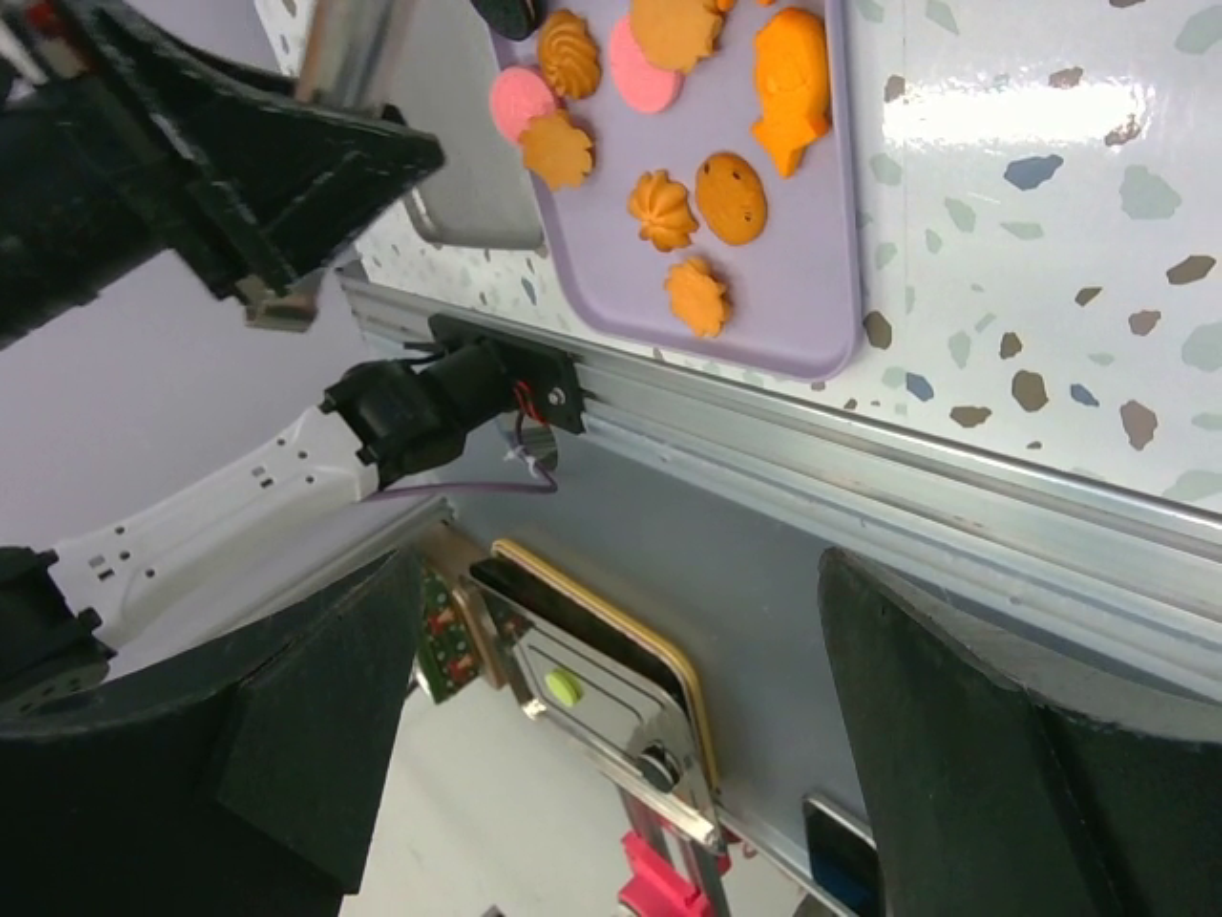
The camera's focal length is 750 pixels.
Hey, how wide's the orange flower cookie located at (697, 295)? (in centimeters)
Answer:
around 4.2 centimeters
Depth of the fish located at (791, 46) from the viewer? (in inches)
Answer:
around 11.2 inches
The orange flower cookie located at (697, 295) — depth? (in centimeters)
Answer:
around 39.9 centimeters
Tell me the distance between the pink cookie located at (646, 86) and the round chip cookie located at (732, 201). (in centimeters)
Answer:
around 6.9 centimeters
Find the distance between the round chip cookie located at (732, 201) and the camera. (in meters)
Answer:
around 0.356 meters
